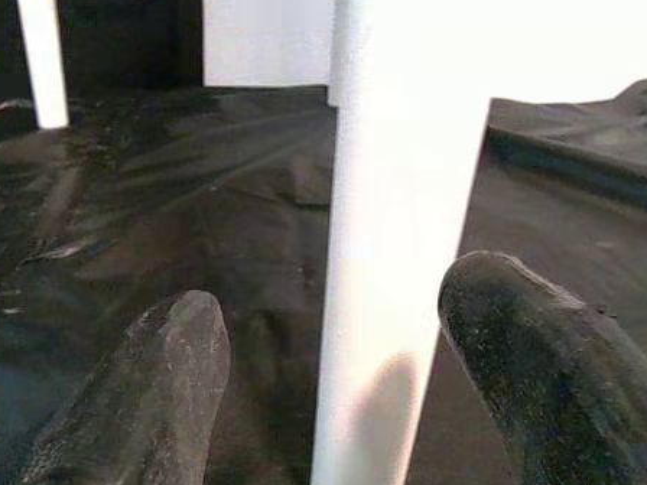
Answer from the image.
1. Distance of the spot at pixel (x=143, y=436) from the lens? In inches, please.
2.5 in
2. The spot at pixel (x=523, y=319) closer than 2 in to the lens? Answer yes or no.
No
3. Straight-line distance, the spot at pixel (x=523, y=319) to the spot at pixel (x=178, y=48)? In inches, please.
31.9 in
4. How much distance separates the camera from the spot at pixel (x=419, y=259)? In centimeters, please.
14.5 cm
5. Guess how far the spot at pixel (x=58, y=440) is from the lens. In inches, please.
2.4 in
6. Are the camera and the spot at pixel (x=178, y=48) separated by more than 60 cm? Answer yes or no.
Yes
